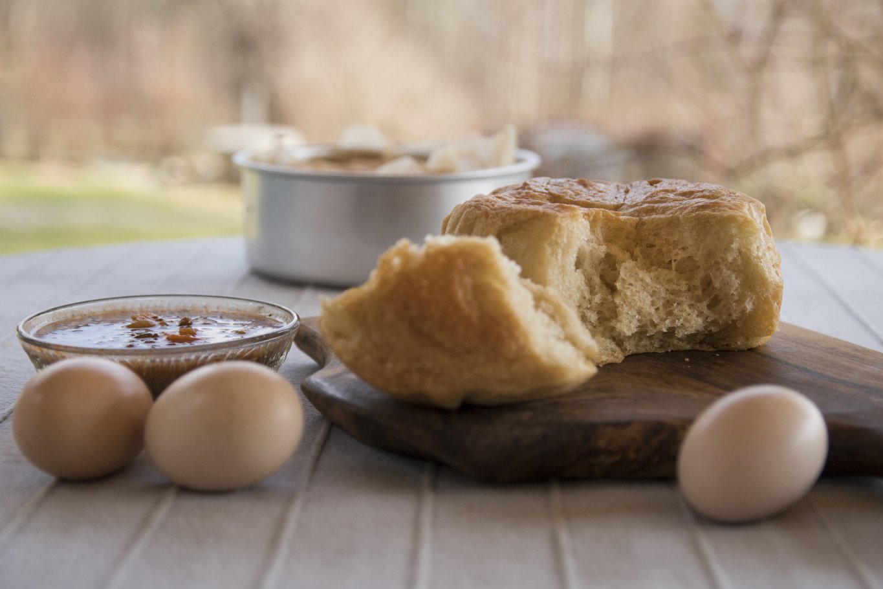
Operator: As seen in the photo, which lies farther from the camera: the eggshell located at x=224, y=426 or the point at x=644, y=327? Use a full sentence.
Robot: Between the eggshell located at x=224, y=426 and the point at x=644, y=327, the greater distance from the camera belongs to the point at x=644, y=327.
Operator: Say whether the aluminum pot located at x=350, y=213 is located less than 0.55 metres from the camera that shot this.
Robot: No
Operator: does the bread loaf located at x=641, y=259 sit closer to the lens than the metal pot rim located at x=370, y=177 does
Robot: Yes
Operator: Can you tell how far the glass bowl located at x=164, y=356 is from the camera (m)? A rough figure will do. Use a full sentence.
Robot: The glass bowl located at x=164, y=356 appears at a camera distance of 0.61 metres.
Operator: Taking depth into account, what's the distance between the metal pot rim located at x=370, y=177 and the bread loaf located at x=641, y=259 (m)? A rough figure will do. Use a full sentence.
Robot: The Euclidean distance from the metal pot rim located at x=370, y=177 to the bread loaf located at x=641, y=259 measures 0.24 metres.
